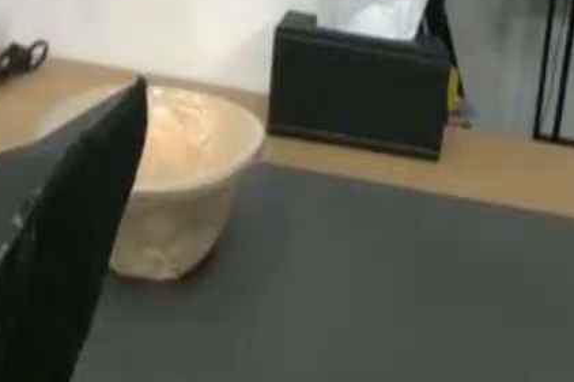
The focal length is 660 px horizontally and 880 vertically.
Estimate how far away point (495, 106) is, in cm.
290.3
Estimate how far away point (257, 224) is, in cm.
54.6
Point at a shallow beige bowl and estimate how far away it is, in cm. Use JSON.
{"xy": [201, 143], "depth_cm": 53.8}
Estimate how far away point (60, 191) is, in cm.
9.6
